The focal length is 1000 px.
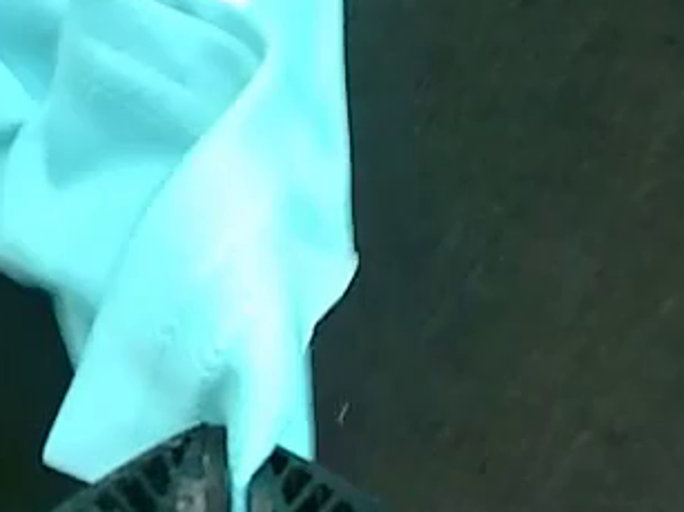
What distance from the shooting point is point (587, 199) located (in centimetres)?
20.5

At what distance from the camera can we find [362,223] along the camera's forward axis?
8.12 inches

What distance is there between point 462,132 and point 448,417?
0.207ft

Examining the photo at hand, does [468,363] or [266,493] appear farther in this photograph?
[468,363]

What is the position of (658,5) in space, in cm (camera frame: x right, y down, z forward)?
(5.9, -4.7, 19.4)

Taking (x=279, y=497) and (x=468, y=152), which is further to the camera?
(x=468, y=152)

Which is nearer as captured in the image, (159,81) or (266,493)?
(266,493)

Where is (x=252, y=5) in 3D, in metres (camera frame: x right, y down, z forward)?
(-0.015, -0.042, 0.172)

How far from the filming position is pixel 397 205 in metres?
0.205

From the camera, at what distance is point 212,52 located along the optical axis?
16.8cm

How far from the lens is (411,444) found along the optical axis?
0.731ft

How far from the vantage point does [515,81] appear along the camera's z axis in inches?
7.80

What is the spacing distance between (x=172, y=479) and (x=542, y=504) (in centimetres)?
12.9

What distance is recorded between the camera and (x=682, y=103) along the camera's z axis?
0.200 meters

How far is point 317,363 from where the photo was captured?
0.708 ft

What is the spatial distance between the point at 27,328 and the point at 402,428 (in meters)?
0.084

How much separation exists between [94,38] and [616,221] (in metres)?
0.108
